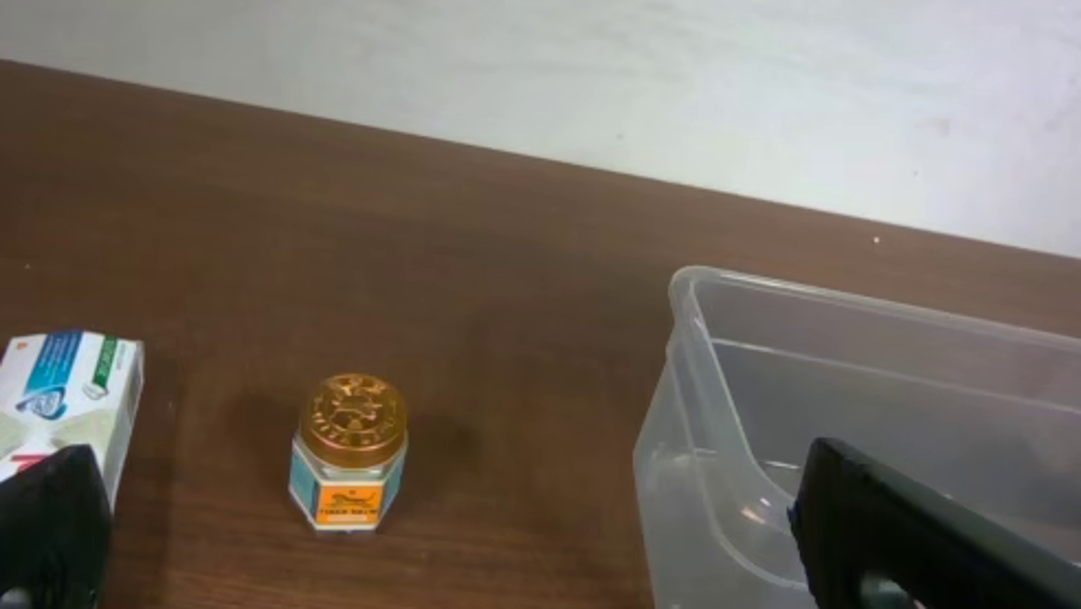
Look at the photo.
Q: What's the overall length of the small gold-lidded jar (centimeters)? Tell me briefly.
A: The physical length of the small gold-lidded jar comes to roughly 5.8 centimetres.
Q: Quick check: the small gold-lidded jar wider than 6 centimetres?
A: Nope
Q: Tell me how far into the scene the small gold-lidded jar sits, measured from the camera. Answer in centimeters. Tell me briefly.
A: The small gold-lidded jar sits 25.5 centimetres from the camera.
